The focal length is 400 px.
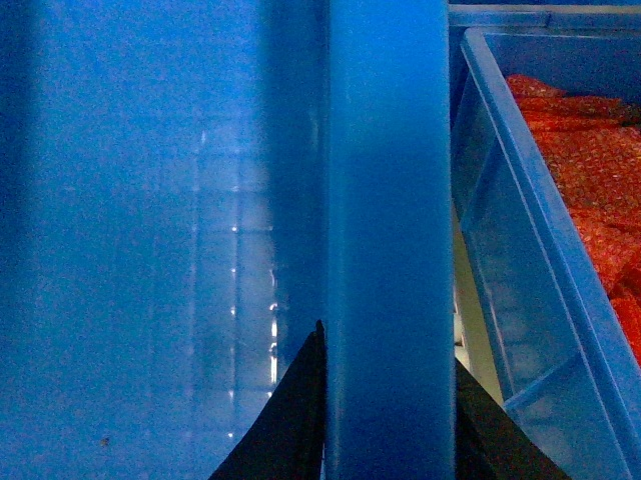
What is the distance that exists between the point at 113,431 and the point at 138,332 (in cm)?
5.1

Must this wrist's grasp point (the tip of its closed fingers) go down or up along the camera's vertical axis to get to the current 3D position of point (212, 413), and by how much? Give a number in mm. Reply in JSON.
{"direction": "down", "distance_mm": 63}

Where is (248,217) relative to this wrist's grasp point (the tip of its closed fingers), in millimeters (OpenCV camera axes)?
(-51, -39, 111)

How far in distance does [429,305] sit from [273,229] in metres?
0.161

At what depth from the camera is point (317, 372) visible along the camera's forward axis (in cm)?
8.1

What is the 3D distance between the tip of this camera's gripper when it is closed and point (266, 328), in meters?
0.124

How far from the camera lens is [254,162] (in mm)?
213

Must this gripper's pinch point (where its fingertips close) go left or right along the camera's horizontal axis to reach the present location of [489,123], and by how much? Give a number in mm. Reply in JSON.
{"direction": "right", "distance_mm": 128}

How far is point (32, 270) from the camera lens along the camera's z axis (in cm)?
22.2

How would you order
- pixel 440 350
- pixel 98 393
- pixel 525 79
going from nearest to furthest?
pixel 440 350 < pixel 98 393 < pixel 525 79

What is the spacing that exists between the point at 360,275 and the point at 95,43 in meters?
0.254

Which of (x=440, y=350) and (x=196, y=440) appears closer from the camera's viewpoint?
(x=440, y=350)

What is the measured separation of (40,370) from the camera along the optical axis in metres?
0.201

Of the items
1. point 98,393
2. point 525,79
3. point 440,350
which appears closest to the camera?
point 440,350

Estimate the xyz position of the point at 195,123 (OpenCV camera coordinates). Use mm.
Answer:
(-73, -69, 220)

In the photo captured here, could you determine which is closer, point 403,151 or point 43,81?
point 403,151

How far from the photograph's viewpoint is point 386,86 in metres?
0.066

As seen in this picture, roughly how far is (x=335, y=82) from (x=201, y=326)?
171 millimetres

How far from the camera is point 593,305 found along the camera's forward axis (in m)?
0.205

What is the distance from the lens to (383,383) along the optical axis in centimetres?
6.4

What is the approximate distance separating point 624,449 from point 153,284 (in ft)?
0.783

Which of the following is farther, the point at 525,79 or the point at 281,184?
the point at 525,79

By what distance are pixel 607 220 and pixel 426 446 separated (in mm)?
366

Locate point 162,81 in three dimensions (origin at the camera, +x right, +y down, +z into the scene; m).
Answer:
(-0.094, -0.096, 0.227)

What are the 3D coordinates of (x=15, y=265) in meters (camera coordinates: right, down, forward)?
(-0.176, 0.010, 0.224)

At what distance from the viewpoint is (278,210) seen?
217mm

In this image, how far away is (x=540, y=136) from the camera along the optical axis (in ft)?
1.377
